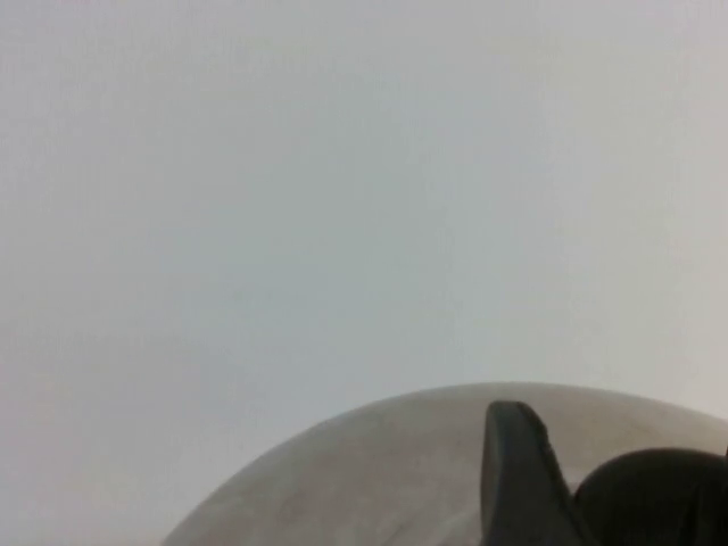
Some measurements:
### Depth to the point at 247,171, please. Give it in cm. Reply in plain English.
From where the picture was taken, the point at 247,171 is about 30.6 cm away.

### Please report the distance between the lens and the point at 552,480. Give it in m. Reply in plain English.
From the lens, the point at 552,480 is about 0.085 m away.

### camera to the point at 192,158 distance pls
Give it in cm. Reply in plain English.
The depth of the point at 192,158 is 29.6 cm.

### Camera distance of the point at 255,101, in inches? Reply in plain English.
Along the camera's viewing axis, the point at 255,101 is 11.7 in out.

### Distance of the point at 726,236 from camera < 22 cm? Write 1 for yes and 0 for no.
0

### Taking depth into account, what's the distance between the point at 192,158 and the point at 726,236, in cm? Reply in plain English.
A straight line from the point at 192,158 to the point at 726,236 would be 30.2 cm long.

